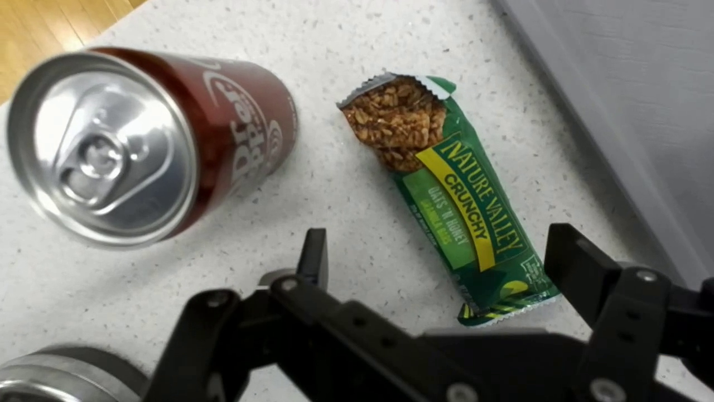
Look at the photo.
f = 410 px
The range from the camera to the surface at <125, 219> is 11.4 cm.
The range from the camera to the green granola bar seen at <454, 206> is 18.5 cm.
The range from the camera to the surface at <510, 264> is 19.3 cm.
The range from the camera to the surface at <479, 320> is 20.9 cm.
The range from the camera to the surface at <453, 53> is 19.0 cm.
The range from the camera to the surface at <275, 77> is 19.2 cm.
